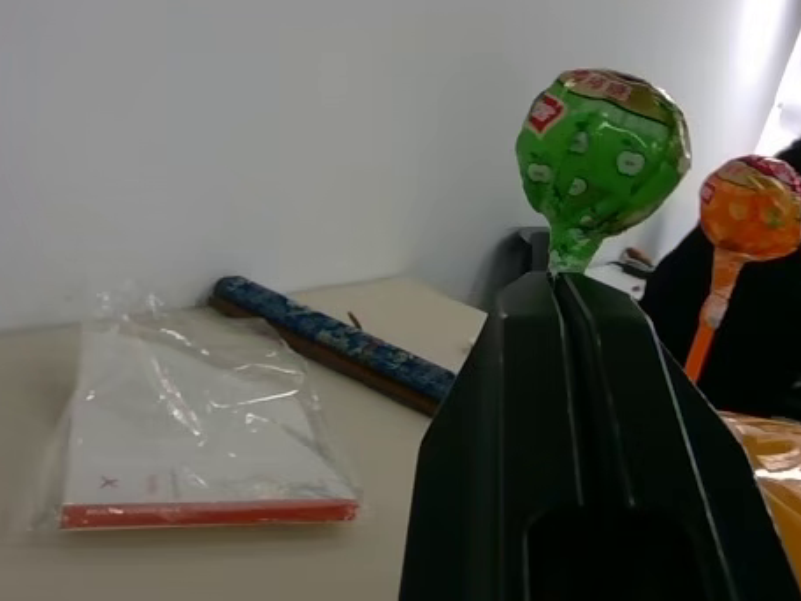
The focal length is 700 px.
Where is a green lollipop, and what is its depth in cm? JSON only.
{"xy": [603, 136], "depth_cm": 11.7}
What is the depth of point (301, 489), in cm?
42.9
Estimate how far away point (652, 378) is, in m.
0.069
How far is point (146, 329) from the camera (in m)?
0.585
